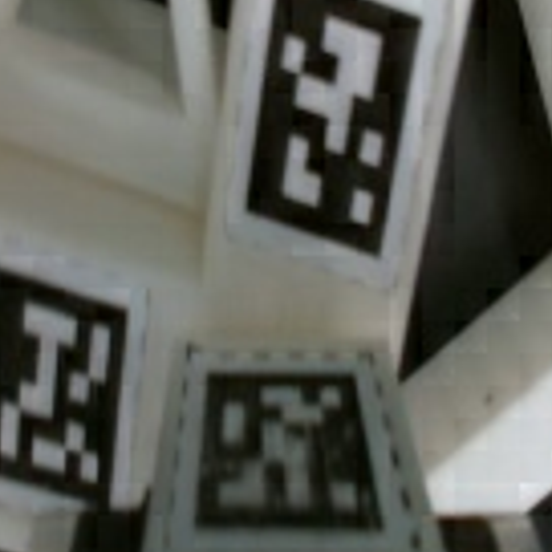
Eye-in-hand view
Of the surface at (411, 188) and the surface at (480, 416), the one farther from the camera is the surface at (480, 416).
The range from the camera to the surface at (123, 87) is 10.1 cm.
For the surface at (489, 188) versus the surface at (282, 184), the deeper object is the surface at (489, 188).
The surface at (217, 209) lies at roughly 9.5 cm from the camera.
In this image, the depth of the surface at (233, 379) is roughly 8.0 cm.
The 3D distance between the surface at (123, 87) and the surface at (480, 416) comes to 12.4 cm.
